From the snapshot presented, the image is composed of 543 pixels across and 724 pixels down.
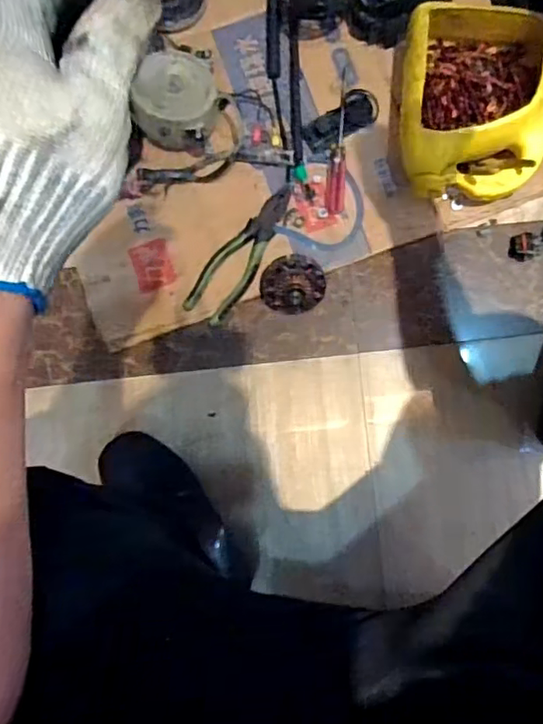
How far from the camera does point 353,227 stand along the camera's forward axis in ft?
2.486

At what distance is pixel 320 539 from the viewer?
28.77 inches

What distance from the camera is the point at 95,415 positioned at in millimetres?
774

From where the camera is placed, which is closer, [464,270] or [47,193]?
[47,193]

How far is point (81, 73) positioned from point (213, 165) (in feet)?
1.863

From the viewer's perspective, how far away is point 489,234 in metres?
0.741

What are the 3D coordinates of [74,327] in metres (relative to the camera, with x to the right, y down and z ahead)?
(-0.243, -0.044, 0.806)

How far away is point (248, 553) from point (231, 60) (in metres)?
0.638

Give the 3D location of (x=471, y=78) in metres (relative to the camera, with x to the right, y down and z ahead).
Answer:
(0.256, -0.362, 0.721)

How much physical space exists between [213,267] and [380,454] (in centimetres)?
31.3

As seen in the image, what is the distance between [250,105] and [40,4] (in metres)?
0.593

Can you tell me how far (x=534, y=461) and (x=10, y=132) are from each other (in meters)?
0.688

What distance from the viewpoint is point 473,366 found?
28.75 inches

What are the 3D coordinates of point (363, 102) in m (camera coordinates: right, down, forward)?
(0.122, -0.338, 0.759)

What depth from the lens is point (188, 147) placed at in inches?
31.17

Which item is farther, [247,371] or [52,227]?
[247,371]

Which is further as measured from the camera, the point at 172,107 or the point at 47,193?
the point at 172,107

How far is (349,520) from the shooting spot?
28.71 inches

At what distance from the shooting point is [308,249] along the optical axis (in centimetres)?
75.8

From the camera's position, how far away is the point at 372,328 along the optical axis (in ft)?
2.470

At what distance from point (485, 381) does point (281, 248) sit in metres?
0.311
